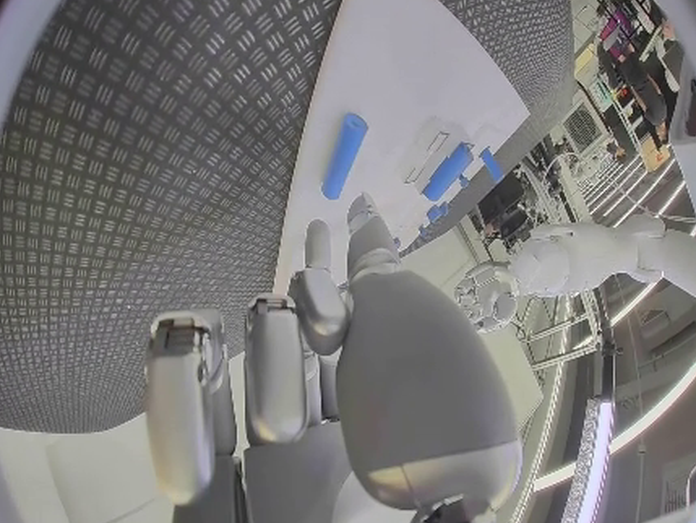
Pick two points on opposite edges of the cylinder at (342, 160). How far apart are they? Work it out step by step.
True size ≈ 4.9 cm
Edges: (330, 199), (357, 116)
Apparent size = √((357 - 330)² + (199 - 116)²) = 87 px
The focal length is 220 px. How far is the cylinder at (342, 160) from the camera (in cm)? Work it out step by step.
Distance = focal length × true size / apparent size = 220 × 4.9 / 87 = 12.4 cm
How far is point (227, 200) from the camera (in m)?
0.117
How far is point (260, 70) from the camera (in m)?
0.070
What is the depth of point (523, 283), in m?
0.341
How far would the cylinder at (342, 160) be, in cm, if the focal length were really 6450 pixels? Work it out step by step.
Distance = focal length × true size / apparent size = 6450 × 4.9 / 87 = 363.3 cm
